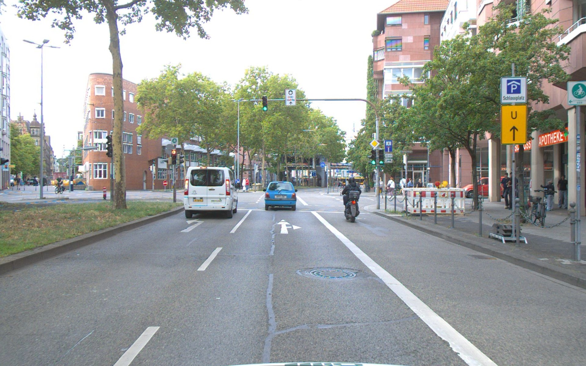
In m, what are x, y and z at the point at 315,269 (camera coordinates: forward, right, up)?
(8.58, 0.31, -1.49)

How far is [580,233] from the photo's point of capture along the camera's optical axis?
13193 mm

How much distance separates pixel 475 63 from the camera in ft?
54.7

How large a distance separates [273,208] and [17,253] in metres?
17.7

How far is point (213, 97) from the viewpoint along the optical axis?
232 ft

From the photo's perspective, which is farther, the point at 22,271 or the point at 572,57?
the point at 572,57

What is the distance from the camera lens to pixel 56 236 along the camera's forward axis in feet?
35.4

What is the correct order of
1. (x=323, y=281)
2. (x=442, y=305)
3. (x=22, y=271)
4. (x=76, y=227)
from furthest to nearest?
(x=76, y=227), (x=22, y=271), (x=323, y=281), (x=442, y=305)

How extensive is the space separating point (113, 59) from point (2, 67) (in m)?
57.1

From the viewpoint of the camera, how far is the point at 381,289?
7.09 meters

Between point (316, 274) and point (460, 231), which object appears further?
point (460, 231)

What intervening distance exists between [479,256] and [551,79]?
24.0 ft

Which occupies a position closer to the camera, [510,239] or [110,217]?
[510,239]

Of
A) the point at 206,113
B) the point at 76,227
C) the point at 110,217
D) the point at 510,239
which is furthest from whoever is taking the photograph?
the point at 206,113

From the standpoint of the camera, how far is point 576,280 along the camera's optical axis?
7.79 meters

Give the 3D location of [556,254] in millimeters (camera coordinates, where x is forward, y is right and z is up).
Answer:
(9759, 5127, -1401)

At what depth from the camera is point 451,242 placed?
42.5ft

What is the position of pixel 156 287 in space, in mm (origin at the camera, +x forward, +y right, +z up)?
(7037, -2021, -1467)

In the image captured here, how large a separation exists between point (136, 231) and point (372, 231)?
699 centimetres

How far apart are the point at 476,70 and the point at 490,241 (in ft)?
21.2

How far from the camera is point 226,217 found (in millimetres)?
19480

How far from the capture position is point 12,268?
316 inches

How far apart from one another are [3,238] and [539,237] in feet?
40.8
